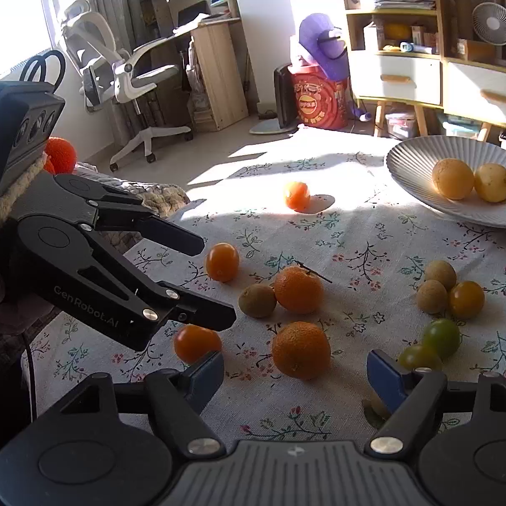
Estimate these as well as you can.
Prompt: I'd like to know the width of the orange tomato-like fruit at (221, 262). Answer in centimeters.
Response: 2.9cm

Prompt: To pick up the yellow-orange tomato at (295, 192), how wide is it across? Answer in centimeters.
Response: 2.7cm

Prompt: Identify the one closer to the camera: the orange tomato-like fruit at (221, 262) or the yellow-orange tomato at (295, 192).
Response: the orange tomato-like fruit

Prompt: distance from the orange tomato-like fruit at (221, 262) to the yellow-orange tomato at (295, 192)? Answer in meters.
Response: 0.116m

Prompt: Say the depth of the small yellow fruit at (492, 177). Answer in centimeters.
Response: 26.7cm

